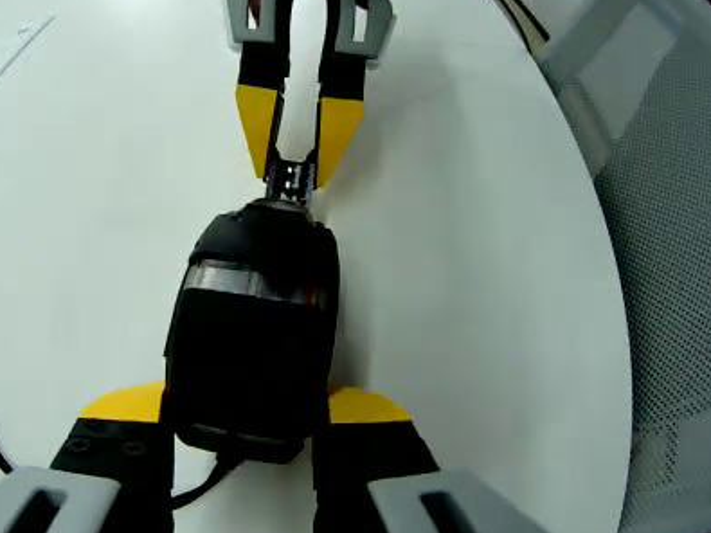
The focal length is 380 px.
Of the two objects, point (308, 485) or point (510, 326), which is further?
point (510, 326)

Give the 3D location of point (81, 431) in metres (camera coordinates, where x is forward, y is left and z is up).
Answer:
(0.070, 0.063, -0.044)

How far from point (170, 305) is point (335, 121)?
0.121 m

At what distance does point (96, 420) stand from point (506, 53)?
41.5 centimetres

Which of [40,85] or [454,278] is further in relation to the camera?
[40,85]

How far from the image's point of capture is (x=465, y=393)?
0.576ft

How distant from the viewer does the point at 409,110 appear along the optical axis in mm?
256

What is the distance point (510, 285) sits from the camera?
205 mm

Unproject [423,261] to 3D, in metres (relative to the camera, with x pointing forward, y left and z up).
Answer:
(0.203, -0.037, 0.002)

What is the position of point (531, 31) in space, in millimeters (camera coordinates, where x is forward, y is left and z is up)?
(2017, -1299, 1462)

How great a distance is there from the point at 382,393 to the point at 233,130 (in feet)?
0.593

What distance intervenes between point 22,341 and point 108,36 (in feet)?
1.002

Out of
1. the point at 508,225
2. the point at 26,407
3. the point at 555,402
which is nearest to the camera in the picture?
the point at 26,407

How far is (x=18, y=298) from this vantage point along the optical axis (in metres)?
0.151

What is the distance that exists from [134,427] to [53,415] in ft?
0.359

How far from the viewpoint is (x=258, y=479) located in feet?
0.472

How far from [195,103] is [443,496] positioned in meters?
0.265

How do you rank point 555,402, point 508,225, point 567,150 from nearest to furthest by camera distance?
point 555,402
point 508,225
point 567,150

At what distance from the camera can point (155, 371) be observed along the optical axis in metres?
0.155

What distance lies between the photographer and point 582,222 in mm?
235

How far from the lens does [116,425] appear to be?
7.7 cm

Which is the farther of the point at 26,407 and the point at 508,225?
the point at 508,225

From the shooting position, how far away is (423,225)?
0.699 feet
